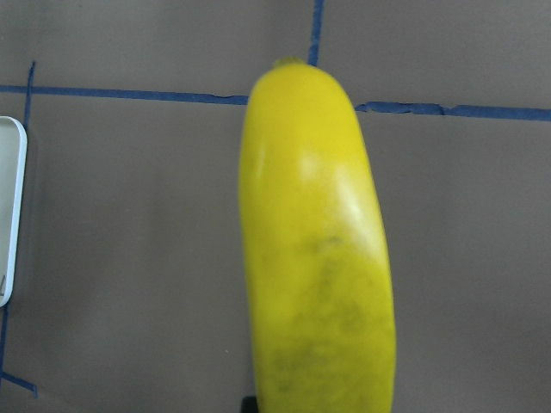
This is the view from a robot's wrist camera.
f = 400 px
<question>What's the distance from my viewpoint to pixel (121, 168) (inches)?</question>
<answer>19.2</answer>
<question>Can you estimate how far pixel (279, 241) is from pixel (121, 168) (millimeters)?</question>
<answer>424</answer>
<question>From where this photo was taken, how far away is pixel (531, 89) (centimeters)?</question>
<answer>32.8</answer>
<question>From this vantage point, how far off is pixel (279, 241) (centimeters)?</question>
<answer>11.3</answer>
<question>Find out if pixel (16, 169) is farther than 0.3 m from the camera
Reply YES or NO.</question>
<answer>YES</answer>
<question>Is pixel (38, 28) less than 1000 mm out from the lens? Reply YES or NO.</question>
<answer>YES</answer>
